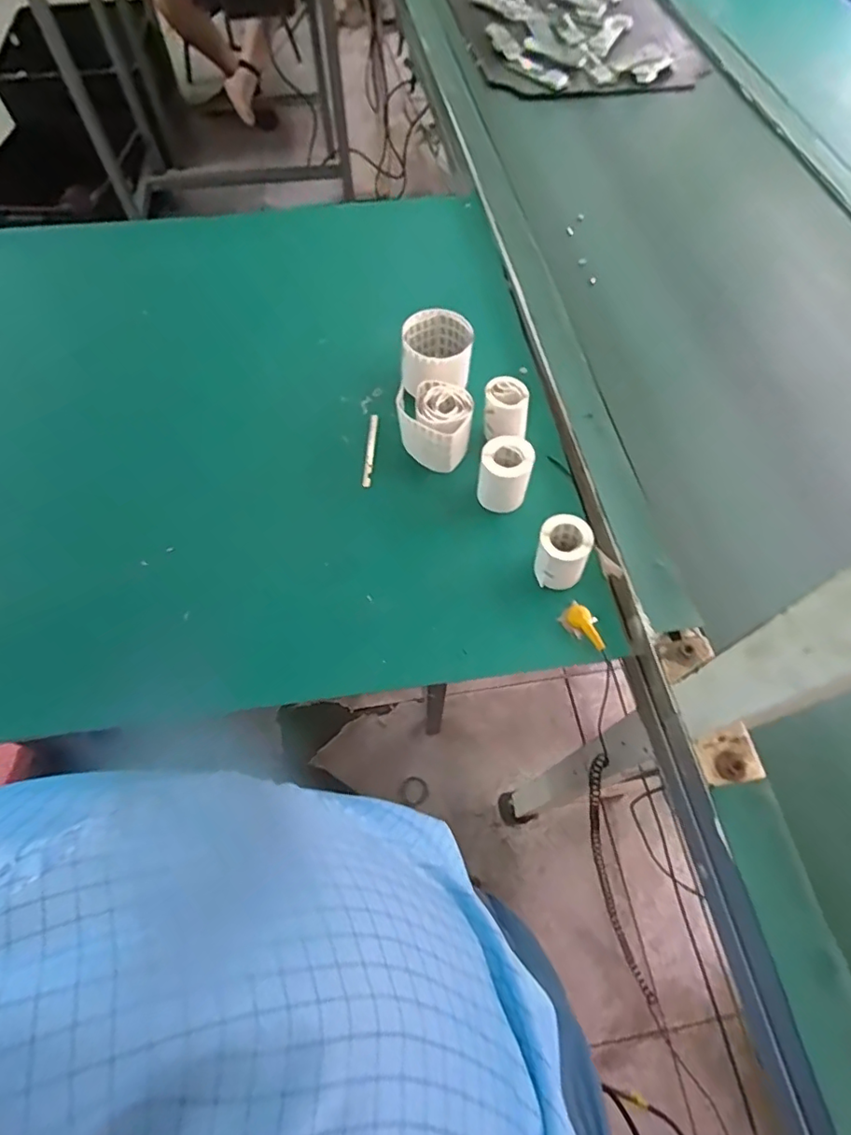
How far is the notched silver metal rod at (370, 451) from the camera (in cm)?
51.8
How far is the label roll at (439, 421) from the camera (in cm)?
50.1
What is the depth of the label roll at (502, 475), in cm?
47.3
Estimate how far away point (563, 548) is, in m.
0.414
